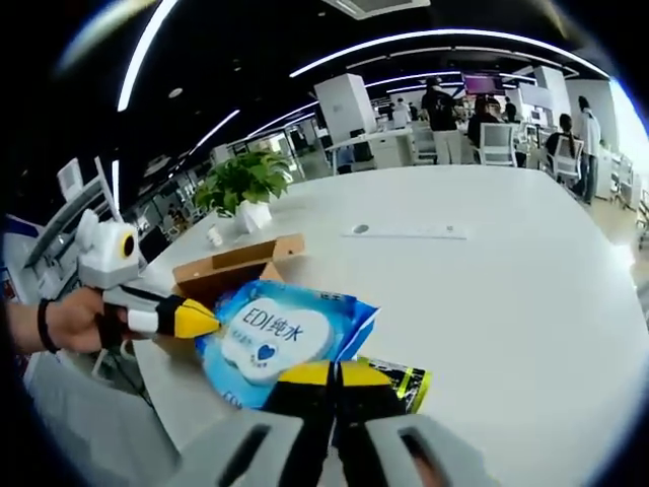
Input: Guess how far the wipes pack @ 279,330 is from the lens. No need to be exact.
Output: 15 cm
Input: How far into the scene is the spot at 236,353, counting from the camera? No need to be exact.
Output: 14 cm
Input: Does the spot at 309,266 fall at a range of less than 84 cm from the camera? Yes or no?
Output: yes
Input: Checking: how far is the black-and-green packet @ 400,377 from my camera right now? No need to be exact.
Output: 21 cm
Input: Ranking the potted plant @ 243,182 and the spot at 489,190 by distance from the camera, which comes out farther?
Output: the potted plant @ 243,182
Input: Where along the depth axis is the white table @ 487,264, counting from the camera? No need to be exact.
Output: 30 cm
